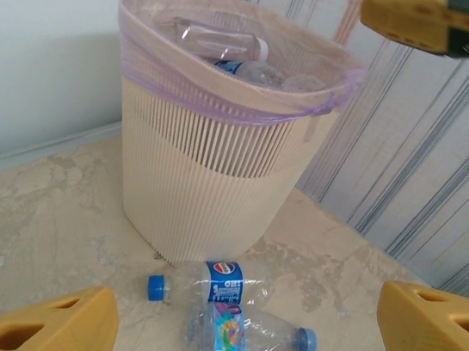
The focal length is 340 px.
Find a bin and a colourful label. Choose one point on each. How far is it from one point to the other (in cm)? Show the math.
Bin: at (219, 145), depth: about 31.5 cm
Colourful label: at (231, 350), depth: about 35.9 cm
Difference in the image plane: about 21.6 cm
Depth difference = 35.9 - 31.5 = 4.4 cm
Total distance = sqrt(difference in the image plane^2 + depth difference^2) = sqrt(21.6^2 + 4.4^2) = 22.0 cm
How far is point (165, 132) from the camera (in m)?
0.34
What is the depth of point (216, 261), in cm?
45.3
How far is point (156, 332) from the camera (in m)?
0.40
